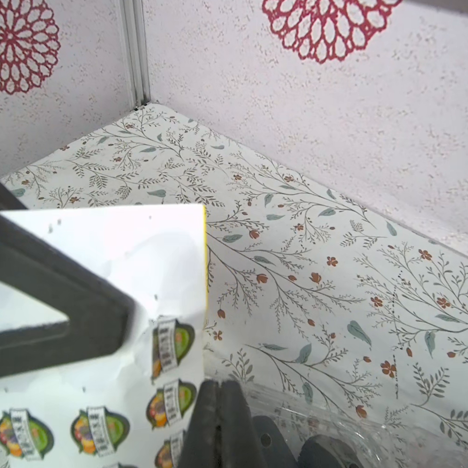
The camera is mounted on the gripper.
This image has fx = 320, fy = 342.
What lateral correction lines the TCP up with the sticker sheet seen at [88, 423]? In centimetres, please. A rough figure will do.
left 4

